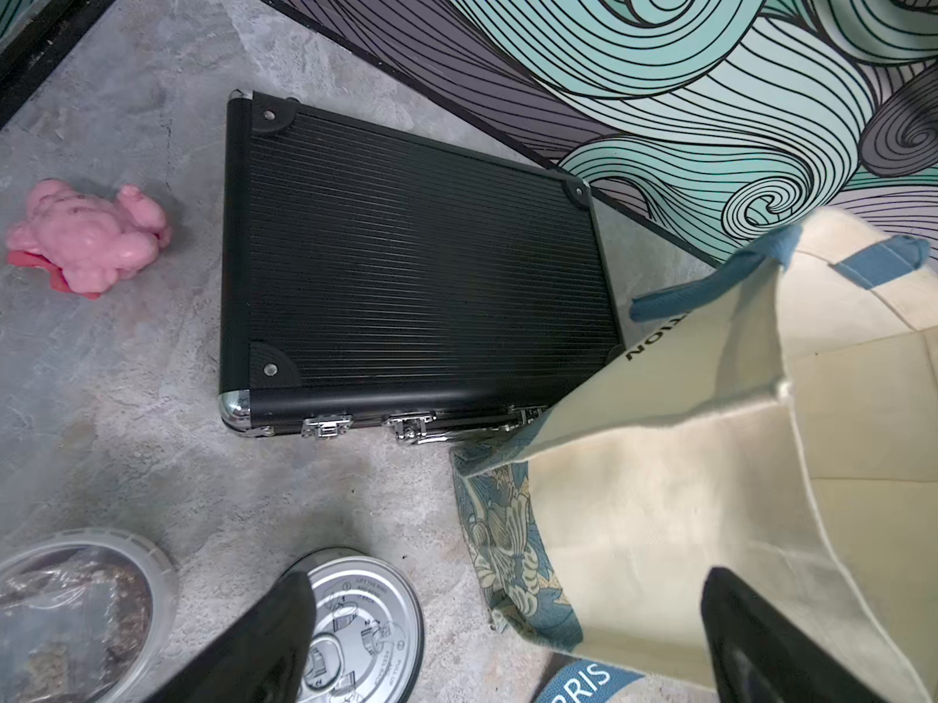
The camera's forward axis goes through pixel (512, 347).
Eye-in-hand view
Operator: Suppose the fingertips of the gripper sit at the origin. Along the camera axes, x right, y down, z forward, where is the shiny metal lid, in mm?
Robot: -64, 70, 87
